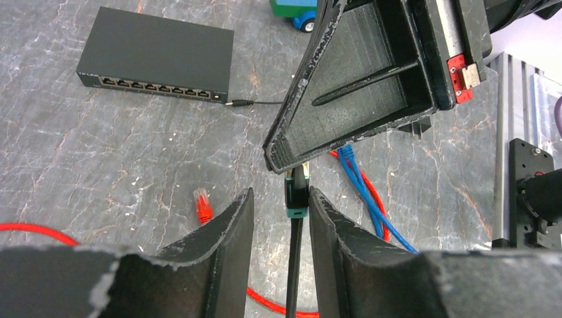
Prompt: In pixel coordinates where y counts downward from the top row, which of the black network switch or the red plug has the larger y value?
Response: the red plug

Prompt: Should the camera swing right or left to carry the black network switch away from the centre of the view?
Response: right

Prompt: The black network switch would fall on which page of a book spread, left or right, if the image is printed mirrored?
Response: right

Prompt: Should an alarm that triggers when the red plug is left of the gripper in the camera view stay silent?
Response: no

